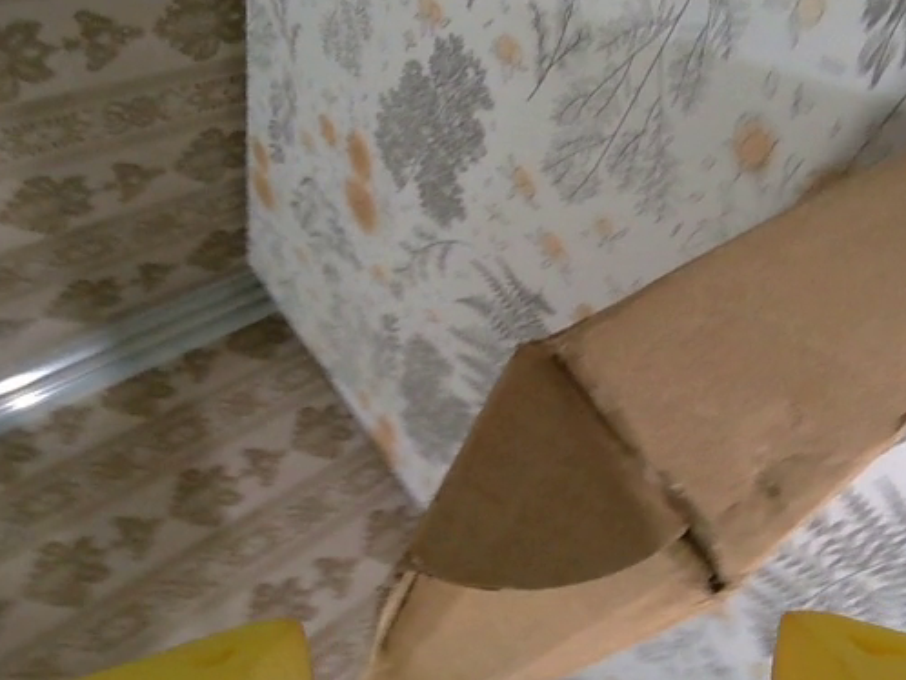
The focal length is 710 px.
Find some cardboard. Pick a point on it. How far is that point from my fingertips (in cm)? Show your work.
Where the fingertips would meet: at (543, 651), depth ≈ 9.3 cm
Cardboard: at (648, 450), depth ≈ 11.7 cm
Ahead = object depth - fingertip depth = 11.7 - 9.3 = 2.4 cm
Right of the fingertips ≈ 1.8 cm
Down from the fingertips ≈ -2.4 cm
Distance = √(ahead² + right² + down²) = √(2.4² + 1.8² + (-2.4)²) = 3.8 cm
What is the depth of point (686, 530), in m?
0.116
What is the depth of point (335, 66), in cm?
44.3
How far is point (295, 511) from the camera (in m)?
0.746
